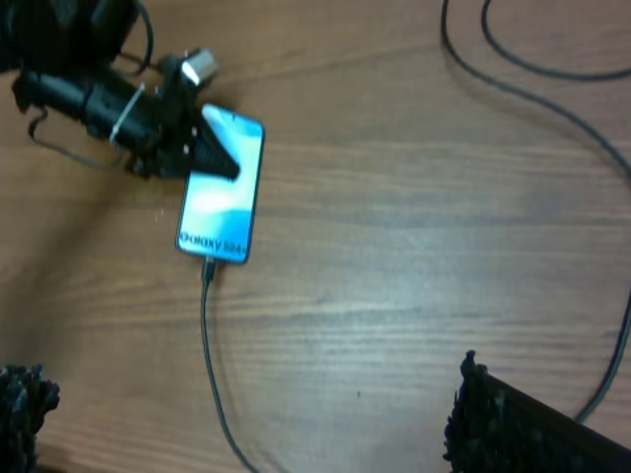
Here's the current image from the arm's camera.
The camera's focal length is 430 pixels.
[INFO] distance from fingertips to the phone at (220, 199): 34.7 cm
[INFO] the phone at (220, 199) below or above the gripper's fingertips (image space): above
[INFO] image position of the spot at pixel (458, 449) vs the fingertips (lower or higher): lower
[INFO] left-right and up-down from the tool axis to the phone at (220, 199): 3.5 cm to the left; 7.6 cm down
